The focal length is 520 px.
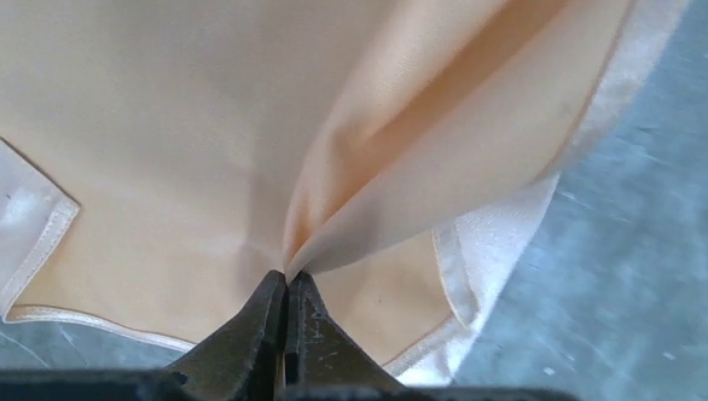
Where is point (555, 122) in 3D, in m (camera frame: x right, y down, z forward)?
(0.063, -0.024, 0.171)

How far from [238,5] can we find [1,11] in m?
0.088

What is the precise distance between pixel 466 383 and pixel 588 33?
15.6 centimetres

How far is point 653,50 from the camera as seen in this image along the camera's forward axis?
0.161 metres

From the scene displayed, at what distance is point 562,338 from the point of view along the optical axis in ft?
0.705

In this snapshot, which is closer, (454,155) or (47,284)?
(454,155)

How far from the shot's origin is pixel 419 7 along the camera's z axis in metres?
0.161

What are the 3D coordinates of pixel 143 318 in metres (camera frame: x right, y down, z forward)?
(-0.101, 0.056, 0.239)

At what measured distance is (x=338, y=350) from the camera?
88 millimetres

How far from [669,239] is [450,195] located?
0.260ft

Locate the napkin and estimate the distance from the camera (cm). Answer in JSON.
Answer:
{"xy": [164, 85], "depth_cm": 18.3}

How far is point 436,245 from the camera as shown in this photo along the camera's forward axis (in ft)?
0.653

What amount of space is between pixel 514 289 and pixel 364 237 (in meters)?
0.068

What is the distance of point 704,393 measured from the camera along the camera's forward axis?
0.718ft

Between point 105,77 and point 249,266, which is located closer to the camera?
point 105,77

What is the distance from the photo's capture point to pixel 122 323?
242mm

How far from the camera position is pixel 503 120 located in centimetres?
17.1
